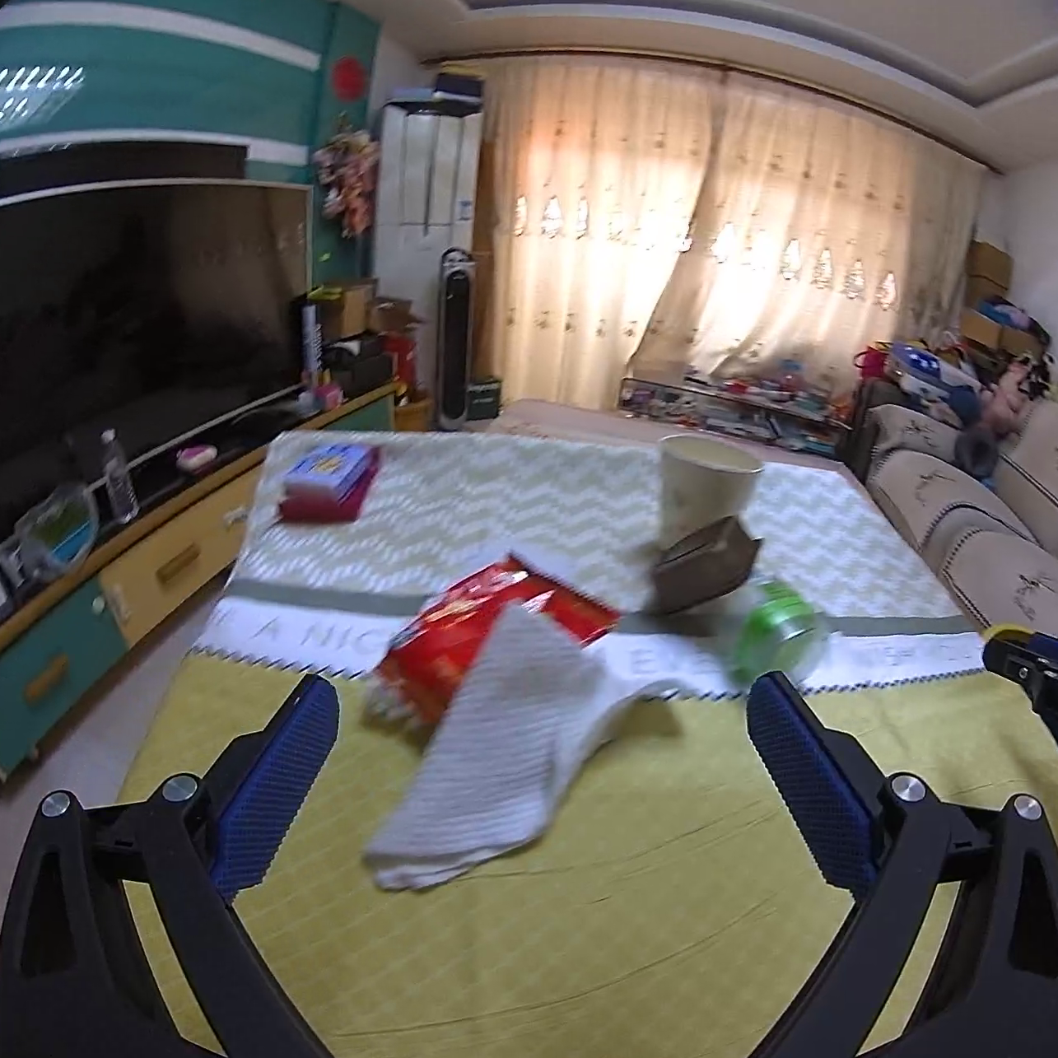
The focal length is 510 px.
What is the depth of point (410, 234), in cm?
212.0
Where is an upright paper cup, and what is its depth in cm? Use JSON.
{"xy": [706, 493], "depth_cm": 34.7}
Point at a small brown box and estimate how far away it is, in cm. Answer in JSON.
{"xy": [706, 563], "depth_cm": 29.5}
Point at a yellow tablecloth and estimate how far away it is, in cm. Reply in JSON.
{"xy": [664, 906], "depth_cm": 15.6}
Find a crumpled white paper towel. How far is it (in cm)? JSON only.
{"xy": [507, 741], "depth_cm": 18.5}
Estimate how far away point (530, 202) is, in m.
2.382
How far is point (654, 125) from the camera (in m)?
2.006
